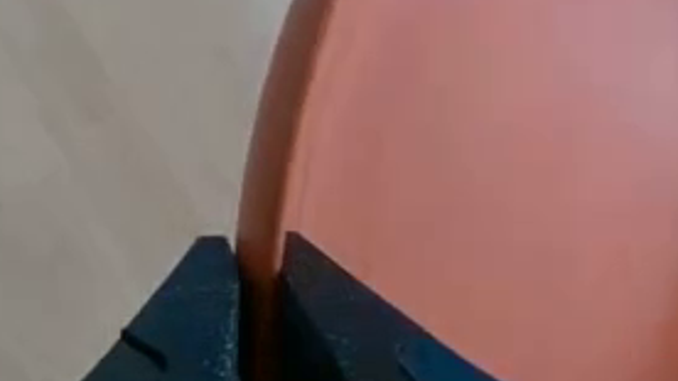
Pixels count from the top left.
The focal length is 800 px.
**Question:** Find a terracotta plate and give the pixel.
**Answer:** (603, 111)

